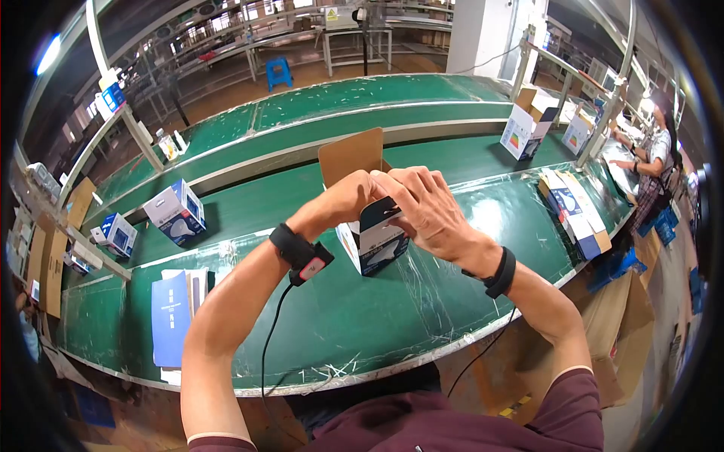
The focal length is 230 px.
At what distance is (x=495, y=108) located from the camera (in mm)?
956

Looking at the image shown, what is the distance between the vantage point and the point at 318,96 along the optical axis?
102.7 cm

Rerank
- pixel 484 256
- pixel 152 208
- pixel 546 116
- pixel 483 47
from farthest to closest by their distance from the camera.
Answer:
pixel 483 47, pixel 546 116, pixel 152 208, pixel 484 256

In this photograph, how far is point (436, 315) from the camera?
45.7cm

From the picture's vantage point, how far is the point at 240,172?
67.5 cm

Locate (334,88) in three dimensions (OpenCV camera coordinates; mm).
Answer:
(-139, -717, 1079)

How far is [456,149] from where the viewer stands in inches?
30.28

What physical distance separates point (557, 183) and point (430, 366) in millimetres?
746

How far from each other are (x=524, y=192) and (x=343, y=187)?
68.1cm

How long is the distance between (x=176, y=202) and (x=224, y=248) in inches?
7.77

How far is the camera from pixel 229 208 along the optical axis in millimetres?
654

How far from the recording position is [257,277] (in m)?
0.242

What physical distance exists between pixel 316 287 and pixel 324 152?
0.988ft

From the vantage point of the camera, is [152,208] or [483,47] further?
[483,47]

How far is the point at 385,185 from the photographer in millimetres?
288

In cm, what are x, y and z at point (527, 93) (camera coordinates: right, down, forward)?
(65.1, -50.5, 61.8)

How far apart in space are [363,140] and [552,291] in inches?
15.33

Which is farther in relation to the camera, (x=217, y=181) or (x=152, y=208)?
(x=217, y=181)

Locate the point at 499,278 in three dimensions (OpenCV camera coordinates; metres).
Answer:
(0.192, 0.077, 0.270)

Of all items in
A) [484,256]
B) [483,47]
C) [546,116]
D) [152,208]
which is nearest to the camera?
[484,256]

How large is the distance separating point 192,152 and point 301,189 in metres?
0.705

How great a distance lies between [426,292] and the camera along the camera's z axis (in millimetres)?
486
